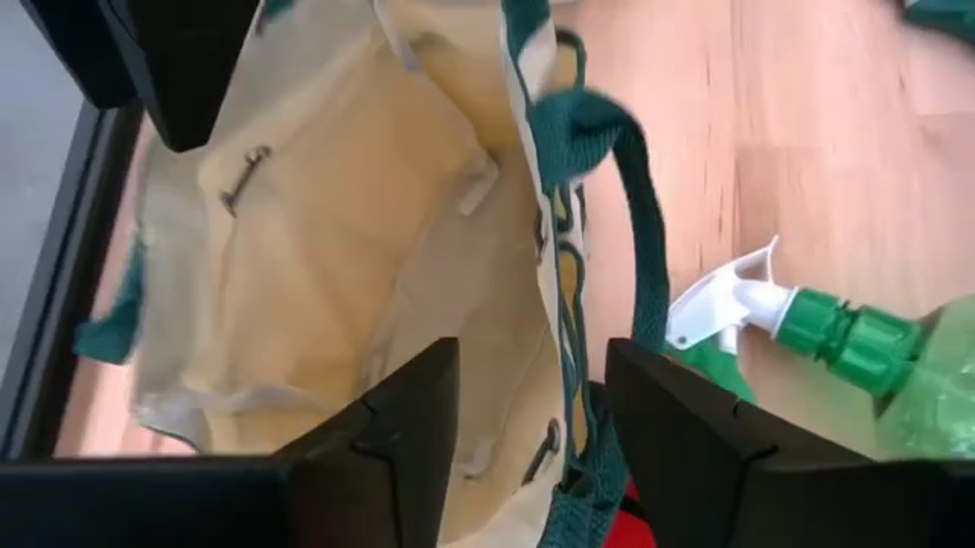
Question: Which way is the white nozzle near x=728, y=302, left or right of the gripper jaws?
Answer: right

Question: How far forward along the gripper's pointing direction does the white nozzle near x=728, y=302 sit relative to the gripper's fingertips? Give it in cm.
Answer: 12.2 cm

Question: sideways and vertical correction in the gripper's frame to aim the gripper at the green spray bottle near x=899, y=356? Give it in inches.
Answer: right: 6.0 in and down: 1.6 in

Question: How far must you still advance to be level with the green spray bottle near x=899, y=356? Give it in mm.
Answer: 76 mm

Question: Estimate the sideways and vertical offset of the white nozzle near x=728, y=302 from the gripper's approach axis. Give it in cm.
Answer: right: 10.4 cm and down: 3.6 cm

